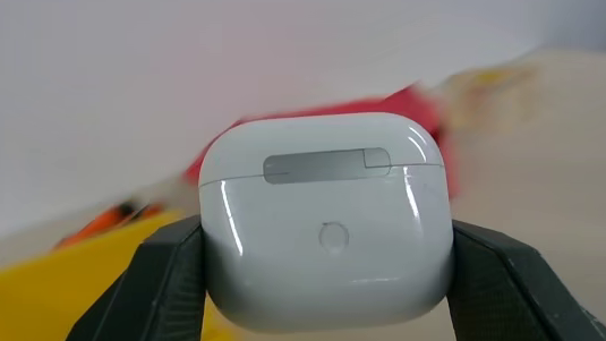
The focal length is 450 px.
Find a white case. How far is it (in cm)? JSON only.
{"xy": [325, 220], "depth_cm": 9.0}
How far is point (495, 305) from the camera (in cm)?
7.3
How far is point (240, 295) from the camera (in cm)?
8.8
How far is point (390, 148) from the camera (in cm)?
9.4
